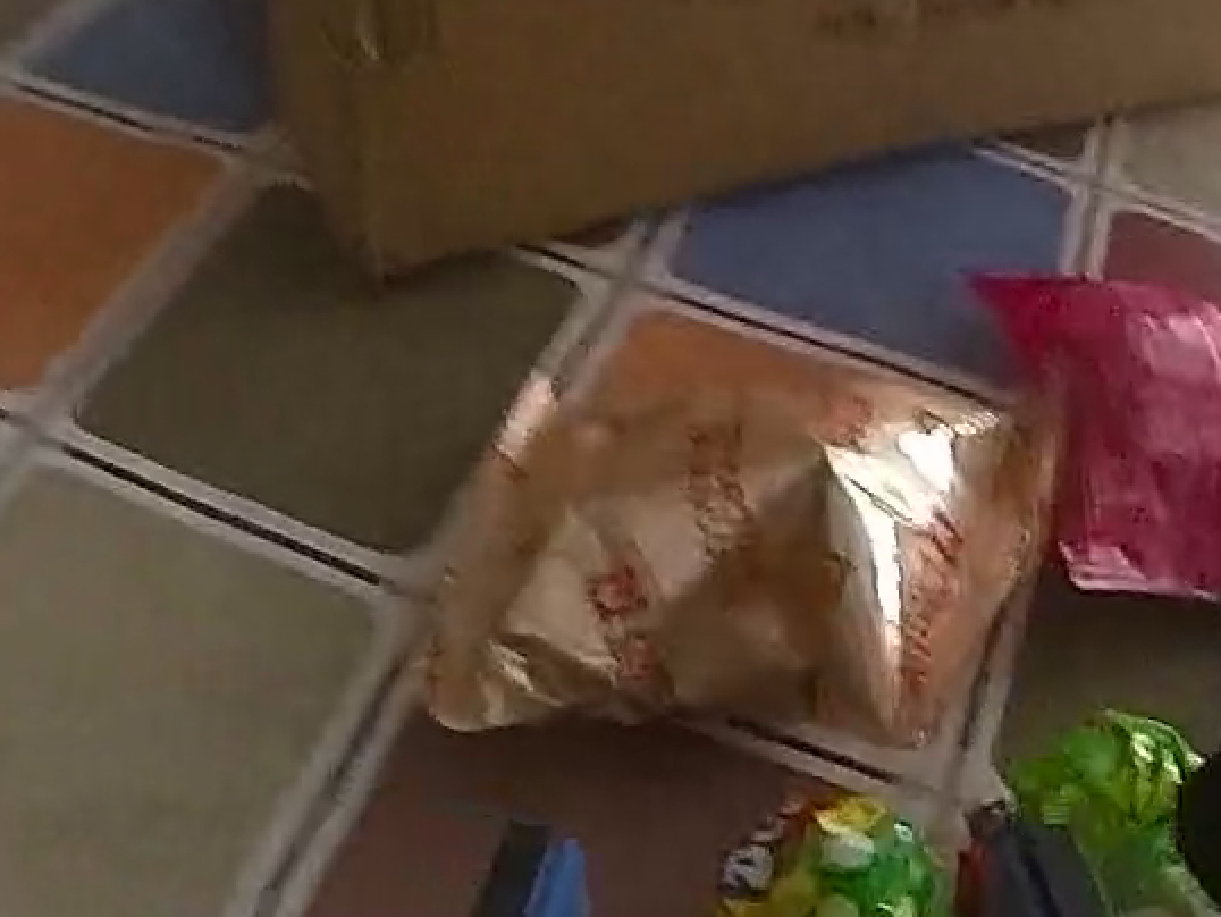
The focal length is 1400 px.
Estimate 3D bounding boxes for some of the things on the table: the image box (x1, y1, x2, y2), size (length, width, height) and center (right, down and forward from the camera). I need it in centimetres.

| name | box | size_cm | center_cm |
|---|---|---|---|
| gold snack package | [429, 375, 1053, 749] | [7.6, 5.6, 4.3] | [1.7, 1.4, 17.9] |

